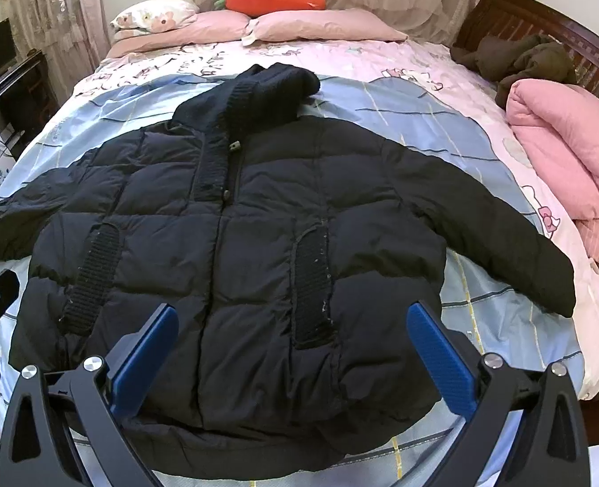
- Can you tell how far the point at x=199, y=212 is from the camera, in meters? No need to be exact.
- approximately 0.35 metres
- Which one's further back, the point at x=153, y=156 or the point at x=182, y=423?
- the point at x=153, y=156
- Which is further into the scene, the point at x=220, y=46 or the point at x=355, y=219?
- the point at x=220, y=46
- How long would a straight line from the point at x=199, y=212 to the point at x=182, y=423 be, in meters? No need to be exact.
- approximately 0.26 metres
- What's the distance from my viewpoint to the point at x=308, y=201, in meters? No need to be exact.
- approximately 0.37 metres
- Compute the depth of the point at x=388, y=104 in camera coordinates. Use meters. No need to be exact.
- approximately 0.58 metres
